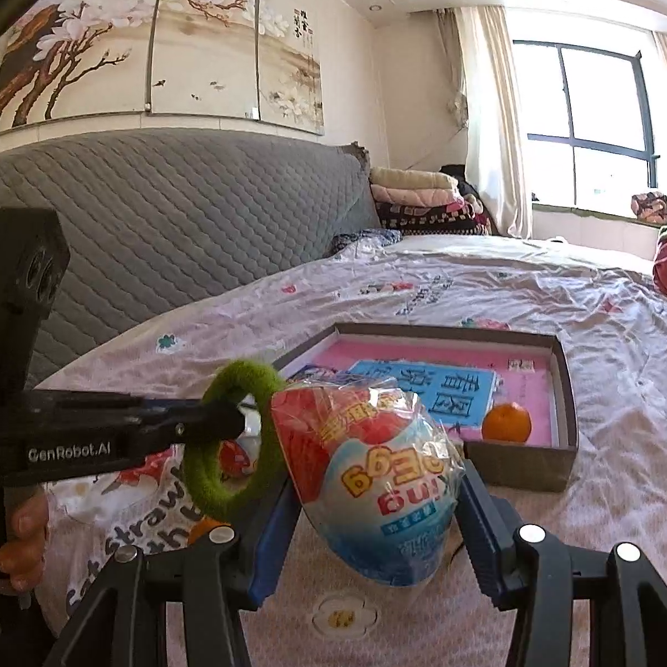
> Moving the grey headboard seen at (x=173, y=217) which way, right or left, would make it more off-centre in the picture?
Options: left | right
left
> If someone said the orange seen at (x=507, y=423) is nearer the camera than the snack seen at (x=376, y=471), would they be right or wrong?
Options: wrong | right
wrong
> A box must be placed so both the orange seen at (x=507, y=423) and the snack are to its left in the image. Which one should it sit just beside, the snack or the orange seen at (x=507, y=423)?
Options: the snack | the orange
the orange
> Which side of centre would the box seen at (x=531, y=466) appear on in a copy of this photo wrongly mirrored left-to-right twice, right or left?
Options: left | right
right
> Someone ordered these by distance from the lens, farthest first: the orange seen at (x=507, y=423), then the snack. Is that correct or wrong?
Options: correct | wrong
correct
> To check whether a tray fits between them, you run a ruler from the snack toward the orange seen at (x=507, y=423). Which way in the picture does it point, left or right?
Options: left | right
right
